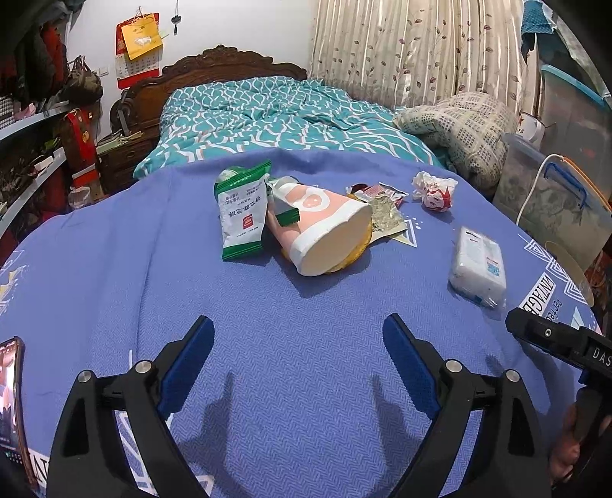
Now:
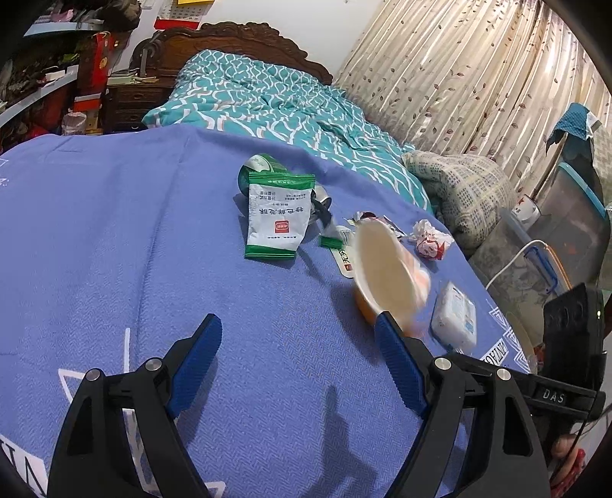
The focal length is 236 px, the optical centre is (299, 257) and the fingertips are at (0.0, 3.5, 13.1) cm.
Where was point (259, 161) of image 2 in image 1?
[226, 174]
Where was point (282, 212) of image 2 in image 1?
[246, 208]
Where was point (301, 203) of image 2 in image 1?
[259, 193]
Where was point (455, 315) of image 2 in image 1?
[473, 261]
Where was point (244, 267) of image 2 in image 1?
[226, 275]
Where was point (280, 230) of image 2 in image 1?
[247, 225]
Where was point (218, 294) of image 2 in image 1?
[202, 305]
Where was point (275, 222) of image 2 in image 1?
[242, 219]
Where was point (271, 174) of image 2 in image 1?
[232, 178]
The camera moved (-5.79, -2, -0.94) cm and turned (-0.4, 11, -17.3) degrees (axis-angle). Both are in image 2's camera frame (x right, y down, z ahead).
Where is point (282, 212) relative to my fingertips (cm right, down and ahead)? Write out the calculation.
Same point in image 1: (246, 208)
Lens distortion: small
With the camera's turn undone = (246, 208) rotated by (0.4, -11, 17.3) degrees = (215, 182)
Shift in x = 215 - 282 = -67 px
Pixels from centre = 215 - 299 = -84 px
Depth = (focal length * move right - pixels from centre * move ahead) / shift = (236 * (-5.79) - (-84) * (-0.94)) / (-67) = (-1366.44 - 78.96) / (-67) = -1445.4 / (-67) = 21.6 cm
Right of the camera ~ -1.7 cm
Down from the camera ~ -4.2 cm
Offset = (right, down, depth) - fingertips = (-1.7, -4.2, 21.6) - (0.0, 3.5, 13.1) = (-1.7, -7.7, 8.5) cm
Would the fingertips close on that exact spot? no
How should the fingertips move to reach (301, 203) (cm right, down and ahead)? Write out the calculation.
Same point in image 1: (259, 193)
Lens distortion: small
With the camera's turn undone = (259, 193) rotated by (0.4, -11, 17.3) degrees = (233, 172)
Shift in x = 233 - 301 = -68 px
Pixels from centre = 233 - 299 = -66 px
Depth = (focal length * move right - pixels from centre * move ahead) / shift = (236 * (-5.79) - (-66) * (-0.94)) / (-68) = (-1366.44 - 62.04) / (-68) = -1428.48 / (-68) = 21.0 cm
Right of the camera = (x - centre x) * depth / focal length = (301 - 299) * 21.0 / 236 = 0.2 cm
Down from the camera = (y - centre y) * depth / focal length = (203 - 257) * 21.0 / 236 = -4.8 cm
Offset = (right, down, depth) - fingertips = (0.2, -4.8, 21.0) - (0.0, 3.5, 13.1) = (0.2, -8.3, 7.9) cm
Would the fingertips close on that exact spot? no
